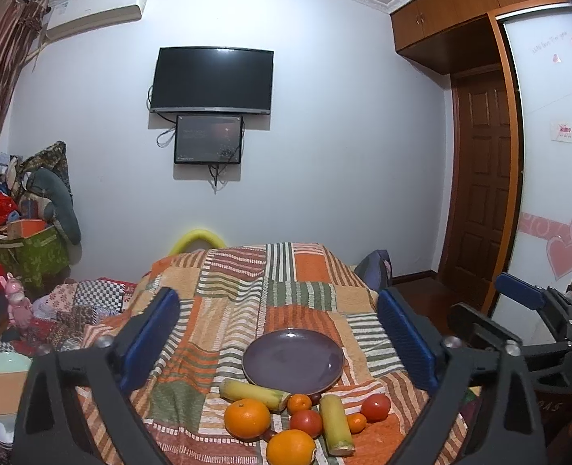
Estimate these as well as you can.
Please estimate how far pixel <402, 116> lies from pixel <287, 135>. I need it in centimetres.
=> about 98.8 cm
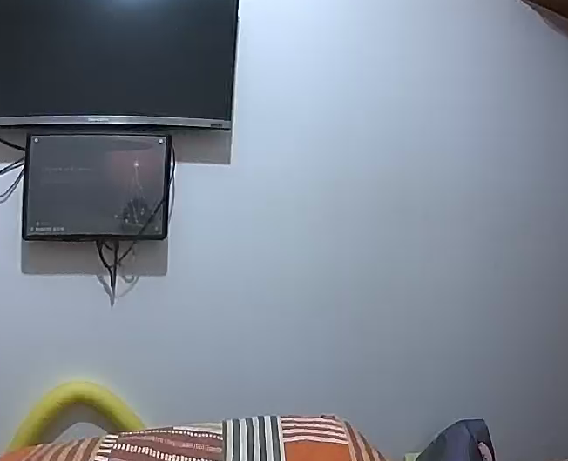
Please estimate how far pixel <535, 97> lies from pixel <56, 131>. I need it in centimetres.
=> about 167.5 cm
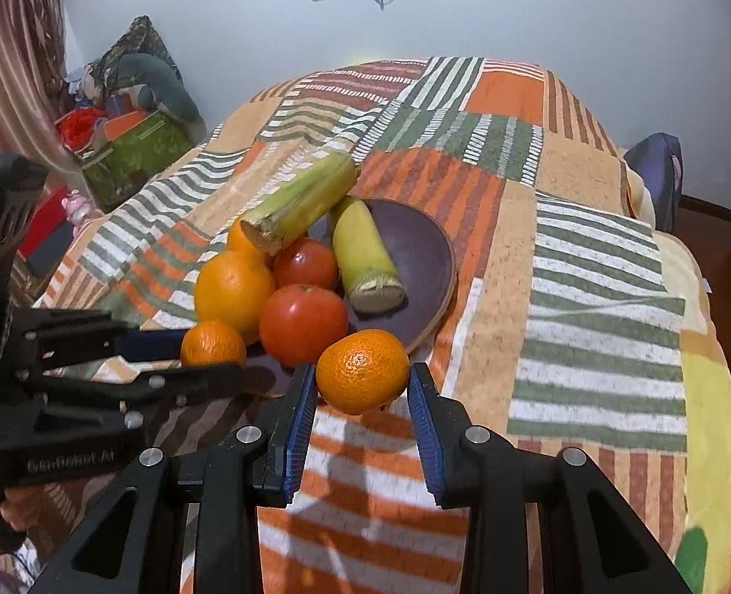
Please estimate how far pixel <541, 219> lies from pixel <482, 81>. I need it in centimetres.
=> about 35.4 cm
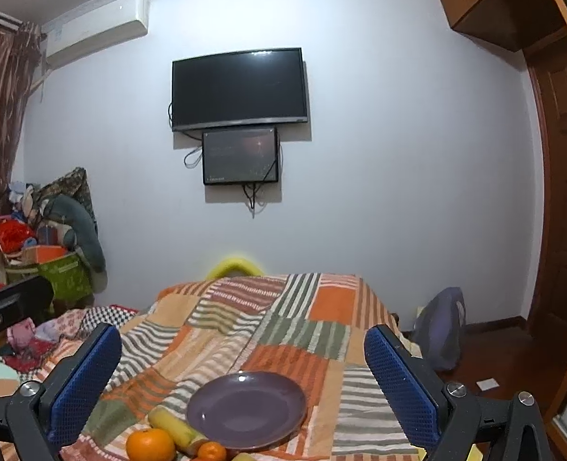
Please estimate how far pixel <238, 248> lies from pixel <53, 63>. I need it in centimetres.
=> about 198.0 cm
